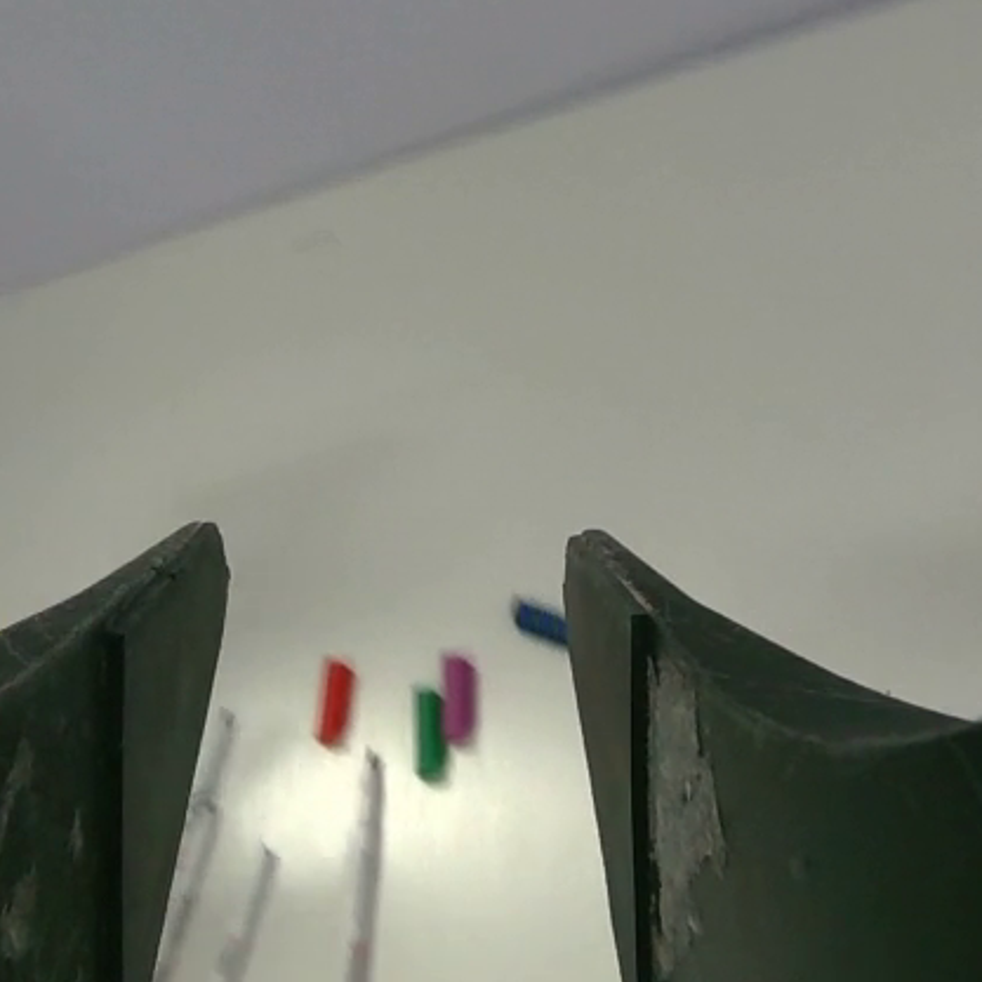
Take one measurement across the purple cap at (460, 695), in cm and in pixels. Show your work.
Real size ≈ 4.0 cm
Edge pixels: (460, 655), (460, 742)
Size in the image = 742 - 655 = 87 px
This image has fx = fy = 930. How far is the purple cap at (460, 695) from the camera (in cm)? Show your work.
Depth = focal length × real size / size in the image = 930 × 4.0 / 87 = 42.8 cm
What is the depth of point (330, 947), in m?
0.39
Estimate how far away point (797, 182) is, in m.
0.55
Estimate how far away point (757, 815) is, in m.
0.06
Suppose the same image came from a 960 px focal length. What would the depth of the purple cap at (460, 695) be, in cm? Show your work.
Depth = focal length × real size / size in the image = 960 × 4.0 / 87 = 44.1 cm
